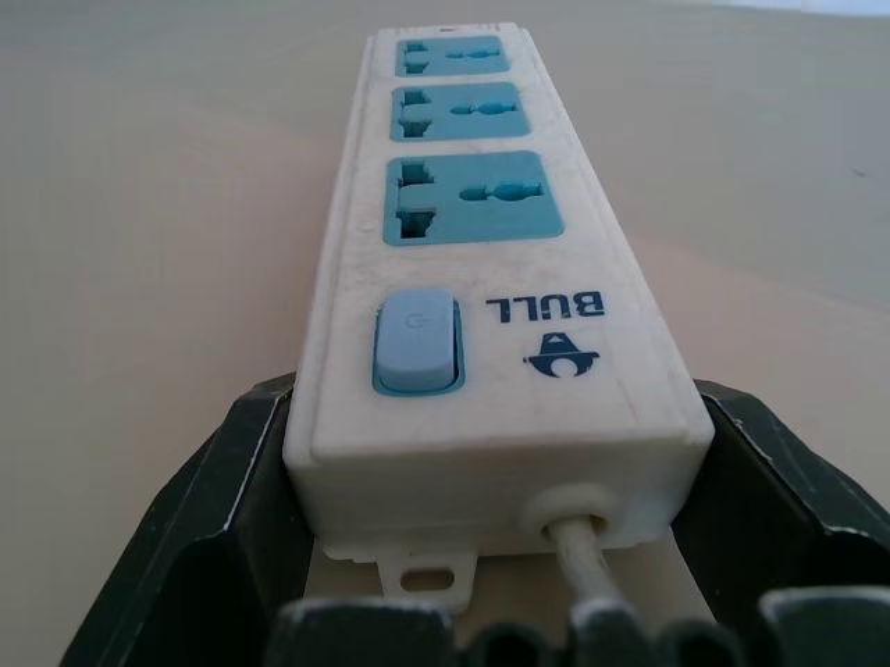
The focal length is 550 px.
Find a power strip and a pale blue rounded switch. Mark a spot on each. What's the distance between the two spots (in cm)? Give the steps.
Power strip: pixel (495, 389), depth ≈ 7.2 cm
Pale blue rounded switch: pixel (415, 353), depth ≈ 7.3 cm
Offset in the image plane ≈ 1.2 cm
Depth offset = 7.3 - 7.2 = 0.1 cm
Distance = √(offset in the image plane² + depth offset²) = √(1.2² + 0.1²) = 1.2 cm
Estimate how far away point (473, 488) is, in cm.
7.1
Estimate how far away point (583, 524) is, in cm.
7.5
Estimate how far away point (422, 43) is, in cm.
15.8
